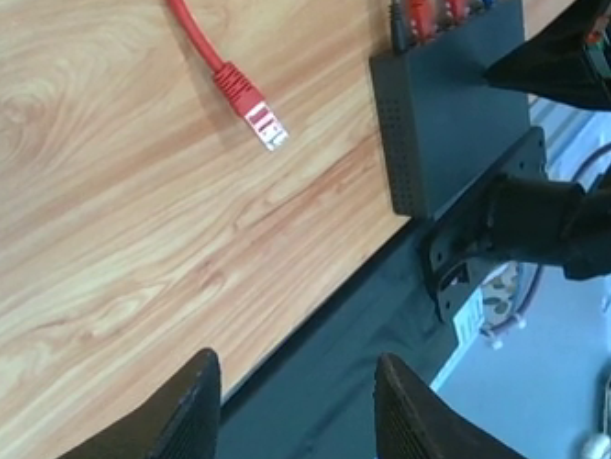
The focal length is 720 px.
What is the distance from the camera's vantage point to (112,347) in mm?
296

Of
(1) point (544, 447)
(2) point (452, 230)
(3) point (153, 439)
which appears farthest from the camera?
(1) point (544, 447)

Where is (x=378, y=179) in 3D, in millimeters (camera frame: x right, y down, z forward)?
(45, -30, 440)

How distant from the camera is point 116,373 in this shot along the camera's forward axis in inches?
11.76

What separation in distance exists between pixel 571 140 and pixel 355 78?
35.1 cm

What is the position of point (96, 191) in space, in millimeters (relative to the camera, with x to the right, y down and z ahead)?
(-82, -15, 282)

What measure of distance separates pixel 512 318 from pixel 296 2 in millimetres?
353

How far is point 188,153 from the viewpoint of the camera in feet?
1.043

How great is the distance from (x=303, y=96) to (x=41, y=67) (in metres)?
0.150

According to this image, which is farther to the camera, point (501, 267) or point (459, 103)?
point (501, 267)

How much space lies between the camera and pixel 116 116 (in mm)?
286

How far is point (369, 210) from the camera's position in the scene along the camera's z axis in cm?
43.5

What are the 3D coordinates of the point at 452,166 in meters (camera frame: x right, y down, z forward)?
(0.093, -0.040, 0.459)

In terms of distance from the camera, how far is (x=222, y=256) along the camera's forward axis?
0.342 metres

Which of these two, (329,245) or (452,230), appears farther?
(452,230)

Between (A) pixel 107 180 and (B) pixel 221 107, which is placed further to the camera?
(B) pixel 221 107

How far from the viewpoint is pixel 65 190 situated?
0.272 m

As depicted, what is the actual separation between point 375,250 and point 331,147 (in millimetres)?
89

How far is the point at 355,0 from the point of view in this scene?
1.313 ft

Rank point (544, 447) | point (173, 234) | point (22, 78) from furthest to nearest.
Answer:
point (544, 447)
point (173, 234)
point (22, 78)

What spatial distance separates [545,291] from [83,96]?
52.8 centimetres

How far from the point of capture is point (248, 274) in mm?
358

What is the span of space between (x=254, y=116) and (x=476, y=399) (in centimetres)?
36.5
